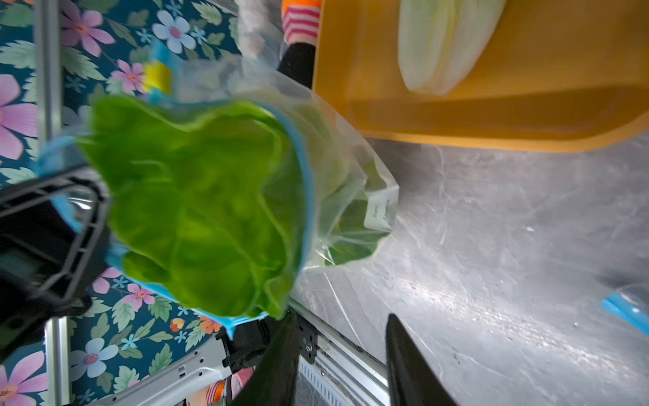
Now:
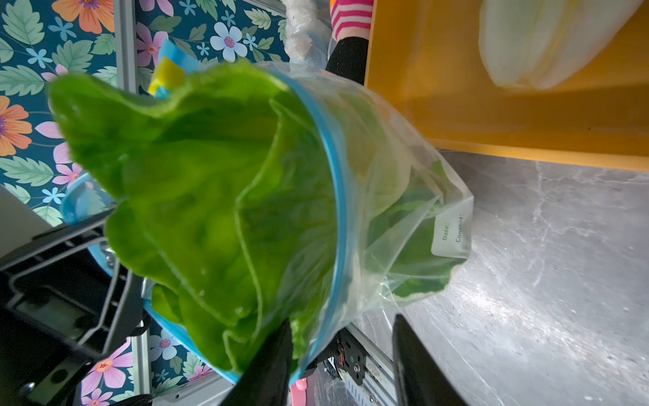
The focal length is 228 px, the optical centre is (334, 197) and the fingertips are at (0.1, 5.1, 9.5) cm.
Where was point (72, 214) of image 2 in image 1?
[42, 168]
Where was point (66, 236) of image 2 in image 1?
[36, 185]
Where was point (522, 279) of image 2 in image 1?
[433, 241]
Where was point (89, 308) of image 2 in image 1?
[51, 257]
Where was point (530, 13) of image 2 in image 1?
[425, 42]
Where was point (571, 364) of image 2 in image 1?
[464, 297]
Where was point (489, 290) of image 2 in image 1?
[412, 253]
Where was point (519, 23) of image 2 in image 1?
[420, 47]
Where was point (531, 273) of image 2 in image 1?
[439, 235]
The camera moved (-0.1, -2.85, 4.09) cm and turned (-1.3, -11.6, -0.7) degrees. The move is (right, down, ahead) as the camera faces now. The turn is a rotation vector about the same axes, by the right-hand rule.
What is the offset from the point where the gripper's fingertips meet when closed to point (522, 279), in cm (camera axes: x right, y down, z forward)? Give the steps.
Match in image 1: (433, 241)
Lens distortion: small
With the camera's turn undone = (433, 241) rotated by (1.3, 11.6, 0.7) degrees = (493, 242)
Disparity in y = 242 - 279 = -37 px
Pixels from centre = 242 - 197 = 45 px
Depth = (focal length * move down - pixels from centre * move ahead) / disparity = (228 * (-2.85) - 45 * 4.09) / (-37) = (-649.8 - 184.05) / (-37) = -833.85 / (-37) = 22.5 cm
Right of the camera ~ 18.5 cm
Down from the camera ~ 7.6 cm
Offset = (right, down, depth) - fingertips = (18.5, 7.6, 22.5) - (0.1, 5.1, 9.5) = (18.4, 2.5, 13.0) cm
If I closed now, would that point be between the fingertips? no
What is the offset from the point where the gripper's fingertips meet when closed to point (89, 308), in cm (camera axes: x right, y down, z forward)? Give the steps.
Match in image 1: (51, 257)
Lens distortion: small
With the camera's turn undone = (51, 257) rotated by (1.3, 11.6, 0.7) degrees = (146, 238)
Disparity in y = 238 - 308 = -70 px
Pixels from centre = 238 - 197 = 41 px
Depth = (focal length * move down - pixels from centre * move ahead) / disparity = (228 * (-2.85) - 41 * 4.09) / (-70) = (-649.8 - 167.69) / (-70) = -817.49 / (-70) = 11.7 cm
Right of the camera ~ -12.7 cm
Down from the camera ~ 5.3 cm
Offset = (right, down, depth) - fingertips = (-12.7, 5.3, 11.7) - (0.1, 5.1, 9.5) = (-12.8, 0.2, 2.2) cm
If I closed now, would that point be between the fingertips? no
